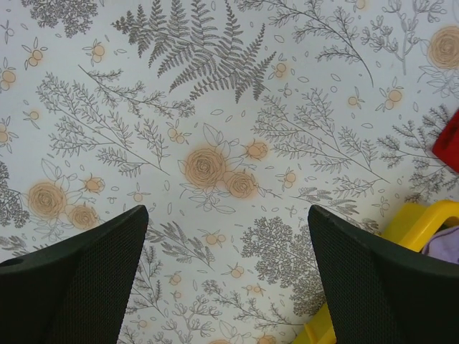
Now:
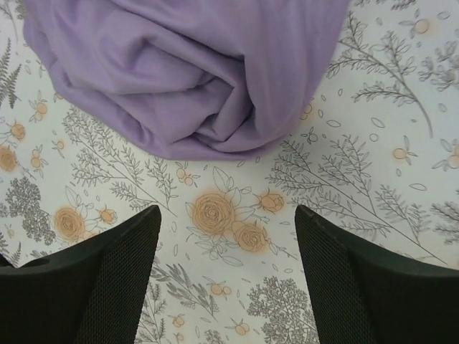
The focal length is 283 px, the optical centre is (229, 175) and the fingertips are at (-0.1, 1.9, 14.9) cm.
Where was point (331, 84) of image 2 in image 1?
[299, 48]
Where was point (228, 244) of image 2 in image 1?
[220, 194]
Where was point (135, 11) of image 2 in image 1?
out of view
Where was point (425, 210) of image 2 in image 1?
[373, 143]
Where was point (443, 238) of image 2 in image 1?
[386, 163]
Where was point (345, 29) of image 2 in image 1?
[307, 3]
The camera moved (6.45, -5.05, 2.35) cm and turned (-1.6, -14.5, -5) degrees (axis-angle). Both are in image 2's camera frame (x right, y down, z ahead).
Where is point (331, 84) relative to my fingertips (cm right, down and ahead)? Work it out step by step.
Match in image 1: (299, 48)
Lens distortion: small
Without the rotation = (299, 48) rotated by (1.6, 14.5, 5) degrees = (397, 35)
Disparity in x = 397 - 331 = 66 px
Pixels from centre = 397 - 229 = 168 px
Depth = (focal length * move right - pixels from centre * move ahead) / disparity = (283 * 6.45 - 168 * 2.35) / 66 = (1825.35 - 394.8) / 66 = 1430.55 / 66 = 21.7 cm
Right of the camera = (x - centre x) * depth / focal length = (331 - 229) * 21.7 / 283 = 7.8 cm
Down from the camera = (y - centre y) * depth / focal length = (84 - 175) * 21.7 / 283 = -7.0 cm
From the fingertips = (right, down, depth) - fingertips = (7.8, -7.0, 21.7) - (-0.1, 1.9, 14.9) = (7.9, -8.9, 6.8) cm
Would the fingertips close on that exact spot? no
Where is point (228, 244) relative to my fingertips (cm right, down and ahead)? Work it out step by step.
Match in image 1: (220, 194)
Lens distortion: small
Without the rotation = (220, 194) rotated by (1.6, 14.5, 5) degrees = (291, 189)
Disparity in x = 291 - 228 = 63 px
Pixels from centre = 291 - 229 = 62 px
Depth = (focal length * move right - pixels from centre * move ahead) / disparity = (283 * 6.45 - 62 * 2.35) / 63 = (1825.35 - 145.7) / 63 = 1679.65 / 63 = 26.7 cm
Right of the camera = (x - centre x) * depth / focal length = (228 - 229) * 26.7 / 283 = -0.1 cm
Down from the camera = (y - centre y) * depth / focal length = (244 - 175) * 26.7 / 283 = 6.5 cm
From the fingertips = (right, down, depth) - fingertips = (-0.1, 6.5, 26.7) - (-0.1, 1.9, 14.9) = (0.0, 4.6, 11.8) cm
Would the fingertips close on that exact spot? no
